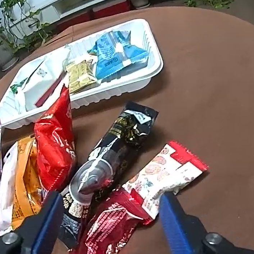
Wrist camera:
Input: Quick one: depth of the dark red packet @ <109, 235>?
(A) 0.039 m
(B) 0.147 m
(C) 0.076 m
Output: (B) 0.147 m
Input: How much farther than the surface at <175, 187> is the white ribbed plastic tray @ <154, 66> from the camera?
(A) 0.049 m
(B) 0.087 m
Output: (B) 0.087 m
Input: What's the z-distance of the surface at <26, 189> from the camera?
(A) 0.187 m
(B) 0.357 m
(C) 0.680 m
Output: (A) 0.187 m
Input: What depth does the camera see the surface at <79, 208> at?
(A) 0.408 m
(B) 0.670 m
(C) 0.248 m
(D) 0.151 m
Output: (D) 0.151 m
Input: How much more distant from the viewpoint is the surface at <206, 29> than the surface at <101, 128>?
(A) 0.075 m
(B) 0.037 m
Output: (A) 0.075 m
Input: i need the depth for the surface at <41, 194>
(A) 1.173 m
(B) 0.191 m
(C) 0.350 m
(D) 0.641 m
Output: (B) 0.191 m
